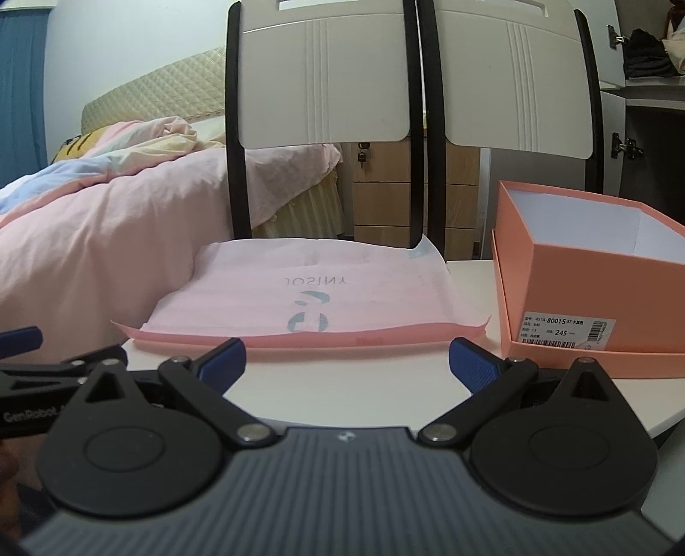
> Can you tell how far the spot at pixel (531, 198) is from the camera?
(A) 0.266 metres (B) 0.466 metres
B
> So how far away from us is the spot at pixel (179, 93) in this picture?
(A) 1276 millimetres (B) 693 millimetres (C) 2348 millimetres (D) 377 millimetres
A
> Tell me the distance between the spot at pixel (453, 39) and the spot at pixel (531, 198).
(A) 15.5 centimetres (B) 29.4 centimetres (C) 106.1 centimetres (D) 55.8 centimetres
B
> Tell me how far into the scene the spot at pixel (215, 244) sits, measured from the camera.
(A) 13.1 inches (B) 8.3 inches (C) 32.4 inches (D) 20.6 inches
D
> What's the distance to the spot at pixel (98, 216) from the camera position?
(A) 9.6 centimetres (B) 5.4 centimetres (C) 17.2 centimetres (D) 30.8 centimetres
D
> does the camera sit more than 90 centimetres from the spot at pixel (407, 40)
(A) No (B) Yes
A
